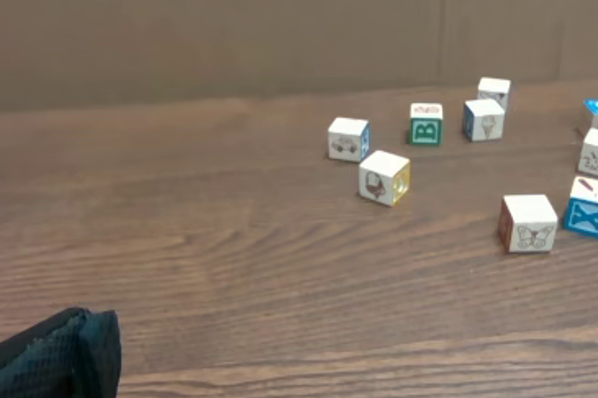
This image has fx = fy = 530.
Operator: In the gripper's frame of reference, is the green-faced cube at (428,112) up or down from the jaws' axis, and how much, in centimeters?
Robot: down: 11.3
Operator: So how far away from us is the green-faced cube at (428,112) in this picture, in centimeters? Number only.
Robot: 49.7
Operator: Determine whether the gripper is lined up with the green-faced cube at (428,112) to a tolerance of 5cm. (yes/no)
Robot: no
